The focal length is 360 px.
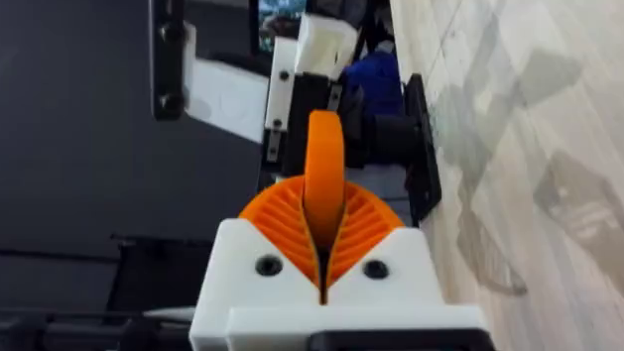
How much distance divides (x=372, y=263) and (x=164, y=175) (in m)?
1.426

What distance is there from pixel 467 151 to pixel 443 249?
0.345 feet

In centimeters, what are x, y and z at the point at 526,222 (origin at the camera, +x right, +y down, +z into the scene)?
(15.4, 3.4, 26.1)

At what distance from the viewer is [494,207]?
0.300 m

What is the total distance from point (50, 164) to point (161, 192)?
44.4cm

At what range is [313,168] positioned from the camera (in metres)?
0.175

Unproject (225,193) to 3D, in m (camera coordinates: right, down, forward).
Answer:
(-0.339, 0.072, 1.430)

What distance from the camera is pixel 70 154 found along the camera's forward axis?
4.707ft

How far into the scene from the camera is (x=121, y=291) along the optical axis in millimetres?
1168

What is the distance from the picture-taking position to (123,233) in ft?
4.283

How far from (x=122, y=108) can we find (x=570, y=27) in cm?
168.2

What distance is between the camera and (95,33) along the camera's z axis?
1801 millimetres

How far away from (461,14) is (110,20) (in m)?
2.018

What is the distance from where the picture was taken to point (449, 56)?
16.47 inches

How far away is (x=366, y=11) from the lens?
94.4cm

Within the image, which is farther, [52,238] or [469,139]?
[52,238]

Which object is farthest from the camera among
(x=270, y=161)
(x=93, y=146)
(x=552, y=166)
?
(x=93, y=146)

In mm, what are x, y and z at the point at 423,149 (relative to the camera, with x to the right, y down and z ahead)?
(132, -31, 429)

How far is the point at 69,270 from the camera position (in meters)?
1.226

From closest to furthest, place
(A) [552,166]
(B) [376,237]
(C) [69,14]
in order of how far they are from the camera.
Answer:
(B) [376,237], (A) [552,166], (C) [69,14]

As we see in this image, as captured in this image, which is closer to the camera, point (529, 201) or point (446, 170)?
point (529, 201)

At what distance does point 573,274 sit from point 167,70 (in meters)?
0.350
